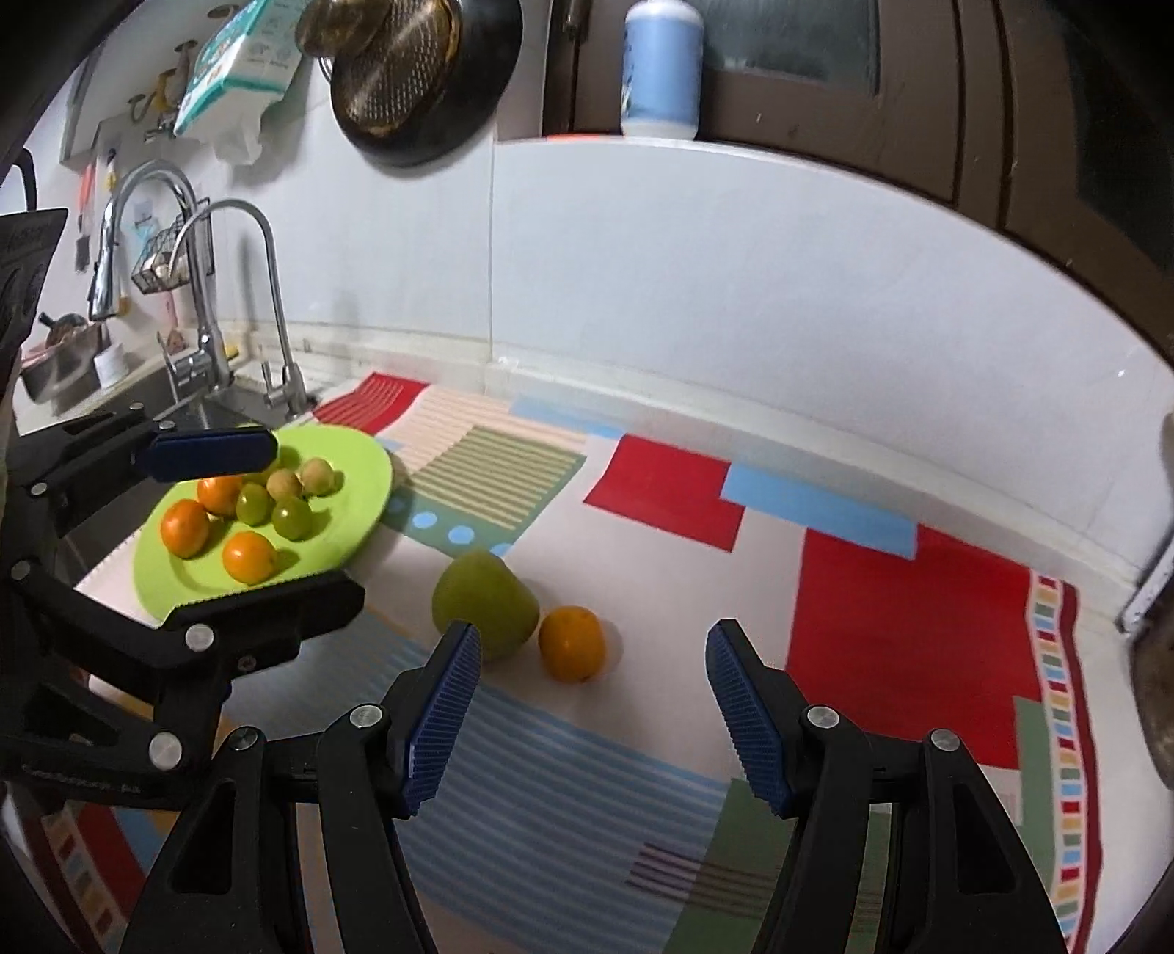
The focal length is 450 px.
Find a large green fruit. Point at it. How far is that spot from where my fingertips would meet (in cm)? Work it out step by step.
Where the fingertips would meet: at (597, 629), depth ≈ 12.9 cm
Large green fruit: at (478, 591), depth ≈ 18.6 cm
Forward = object depth − fingertip depth = 18.6 − 12.9 = 5.7 cm
Right of the fingertips ≈ -5.0 cm
Down from the fingertips ≈ 0.0 cm
Distance = √(forward² + right² + down²) = √(5.7² + (-5.0)² + 0.0²) = 7.6 cm
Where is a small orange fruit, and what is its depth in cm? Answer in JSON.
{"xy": [250, 558], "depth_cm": 20.5}
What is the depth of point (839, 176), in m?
0.205
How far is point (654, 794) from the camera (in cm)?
15.9
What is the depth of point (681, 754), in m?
0.175
